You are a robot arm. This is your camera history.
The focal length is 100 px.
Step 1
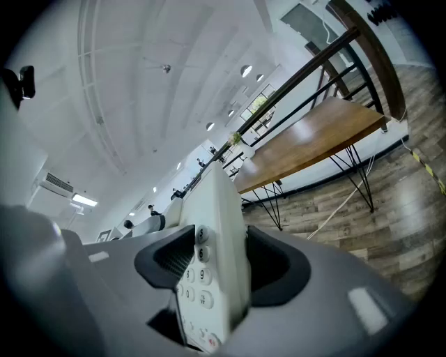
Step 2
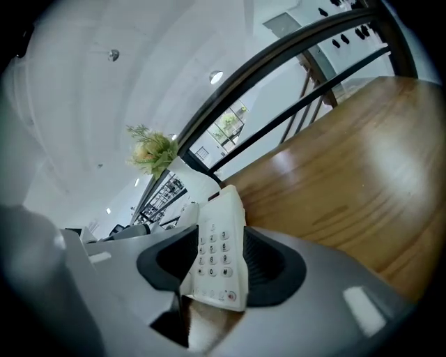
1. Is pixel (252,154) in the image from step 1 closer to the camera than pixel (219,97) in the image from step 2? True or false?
false
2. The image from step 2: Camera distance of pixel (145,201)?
1.13 metres
